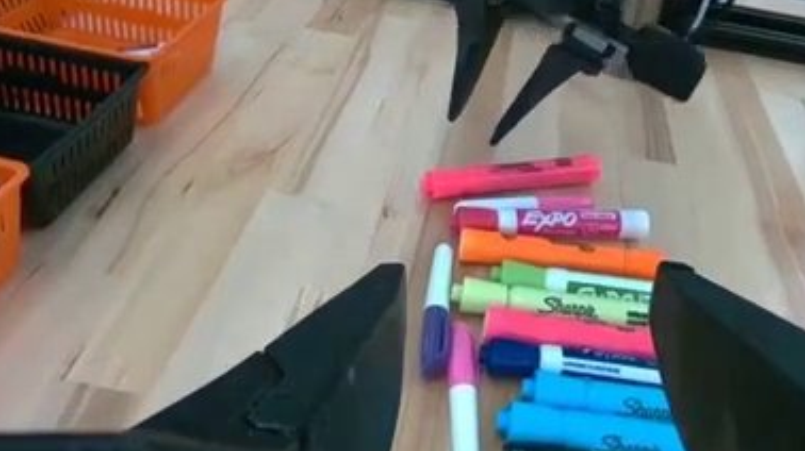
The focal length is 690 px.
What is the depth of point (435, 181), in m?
0.42
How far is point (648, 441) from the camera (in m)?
0.29
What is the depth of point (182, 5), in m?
0.50
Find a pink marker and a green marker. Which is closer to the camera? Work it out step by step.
Pink marker: pixel (548, 173), depth: about 44.5 cm
Green marker: pixel (573, 281), depth: about 36.6 cm
Comparison: 36.6 < 44.5
Closer: green marker
